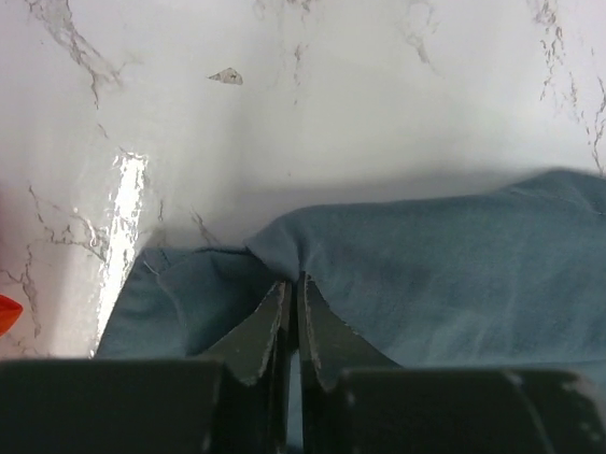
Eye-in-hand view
Query: Tell me the distance from the camera to point (372, 162). Report lengths in centimeters. Use a full sentence.
Result: From the viewpoint of this photo, point (372, 162) is 17.3 centimetres away.
Query: Tell me the distance from the camera to point (177, 331). Report lengths in centimeters. Use a full sentence.
Result: From the viewpoint of this photo, point (177, 331) is 17.1 centimetres away.
Query: Tell me the distance from the camera to point (446, 80). Report lengths in centimeters. Use a full sentence.
Result: From the viewpoint of this photo, point (446, 80) is 17.0 centimetres away.
Query: Tell me the distance from the camera to point (94, 228). Report lengths in centimeters. Use a full sentence.
Result: From the viewpoint of this photo, point (94, 228) is 15.8 centimetres away.
Query: Tell me the distance from the camera to point (478, 207). Report lengths in centimeters. Use a full sentence.
Result: From the viewpoint of this photo, point (478, 207) is 18.1 centimetres away.
Query: Tell me the distance from the camera to point (405, 161). Report lengths in centimeters. Use a full sentence.
Result: From the viewpoint of this photo, point (405, 161) is 17.6 centimetres away.
Query: So how far away from us is point (223, 356) in this picture (centimeters)? Use a full sentence.
Result: Point (223, 356) appears at a camera distance of 7.8 centimetres.
Query: What's the spatial distance between point (372, 162) and point (223, 356) (centimeters)? Use a full sentence.
Result: A string stretched from point (372, 162) to point (223, 356) would measure 11.6 centimetres.
